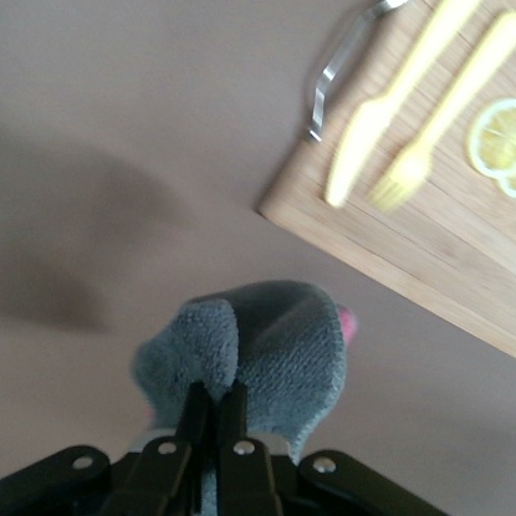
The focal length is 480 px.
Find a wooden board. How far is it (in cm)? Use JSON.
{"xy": [507, 267], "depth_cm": 41.0}
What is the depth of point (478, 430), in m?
0.494
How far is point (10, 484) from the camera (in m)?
0.104
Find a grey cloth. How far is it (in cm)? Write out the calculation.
Position in the image: (270, 335)
Opposite edges: (154, 337), (343, 382)
Apparent span = √((343 - 154)² + (382 - 337)²) = 194 px
Real span ≈ 6.6 cm
Depth = focal length × real span / apparent span = 480 × 6.6 / 194 = 16.3 cm
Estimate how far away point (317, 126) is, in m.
0.328
